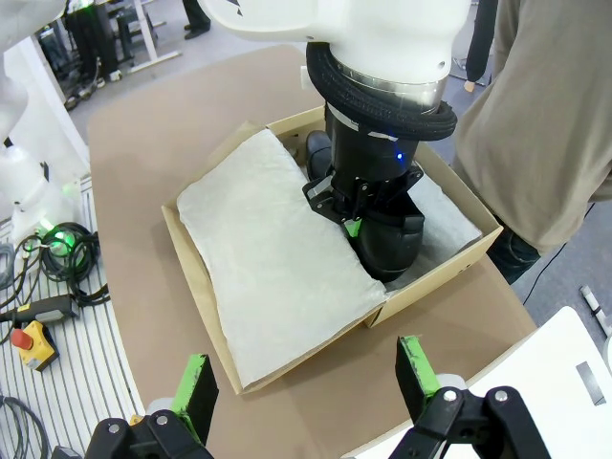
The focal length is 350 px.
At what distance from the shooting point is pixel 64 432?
486 millimetres

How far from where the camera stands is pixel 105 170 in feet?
2.143

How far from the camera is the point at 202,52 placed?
2585mm

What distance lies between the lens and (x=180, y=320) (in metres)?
0.488

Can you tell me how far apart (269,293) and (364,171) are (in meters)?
0.238

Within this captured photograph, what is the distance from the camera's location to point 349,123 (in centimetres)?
24.5

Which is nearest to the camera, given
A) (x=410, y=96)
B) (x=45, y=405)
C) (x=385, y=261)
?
(x=410, y=96)

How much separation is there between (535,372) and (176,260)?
543mm

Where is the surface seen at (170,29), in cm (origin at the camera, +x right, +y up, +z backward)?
(-139.4, 213.6, -291.9)

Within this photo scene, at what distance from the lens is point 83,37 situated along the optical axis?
2.128m

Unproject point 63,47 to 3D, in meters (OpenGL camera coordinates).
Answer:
(-2.430, 1.900, -2.471)

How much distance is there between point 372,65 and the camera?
20.0 centimetres

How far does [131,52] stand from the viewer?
2.580 m

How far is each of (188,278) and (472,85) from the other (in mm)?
2617

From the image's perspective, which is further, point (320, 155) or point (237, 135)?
point (237, 135)

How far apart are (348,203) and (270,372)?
0.234 m

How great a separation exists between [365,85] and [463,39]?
350.2 centimetres

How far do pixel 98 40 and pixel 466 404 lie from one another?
3223 mm

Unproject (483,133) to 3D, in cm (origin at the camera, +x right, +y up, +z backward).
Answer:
(34.5, 20.3, -59.5)

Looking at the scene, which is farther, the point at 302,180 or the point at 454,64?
the point at 454,64

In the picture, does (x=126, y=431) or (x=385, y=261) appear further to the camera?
(x=385, y=261)

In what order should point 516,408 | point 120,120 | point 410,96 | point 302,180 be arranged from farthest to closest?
point 120,120
point 302,180
point 410,96
point 516,408

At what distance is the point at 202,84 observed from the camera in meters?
0.796
